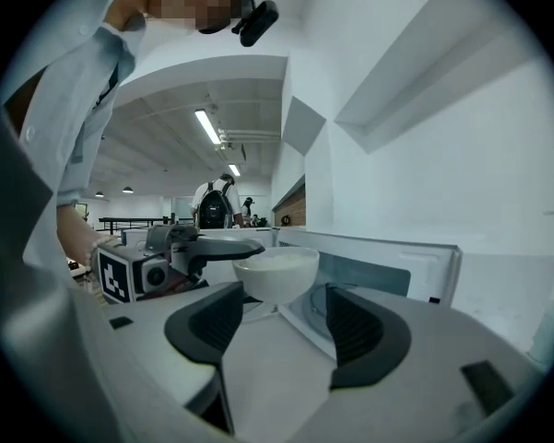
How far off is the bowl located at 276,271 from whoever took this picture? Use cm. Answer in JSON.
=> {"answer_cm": 11}
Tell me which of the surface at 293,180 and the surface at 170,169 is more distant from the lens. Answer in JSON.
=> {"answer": "surface at 170,169"}
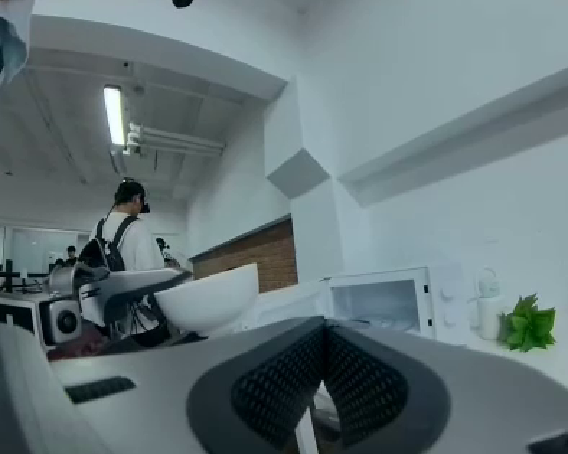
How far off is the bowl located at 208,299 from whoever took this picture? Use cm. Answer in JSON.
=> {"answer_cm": 16}
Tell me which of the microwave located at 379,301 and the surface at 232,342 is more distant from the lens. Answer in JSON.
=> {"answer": "microwave located at 379,301"}
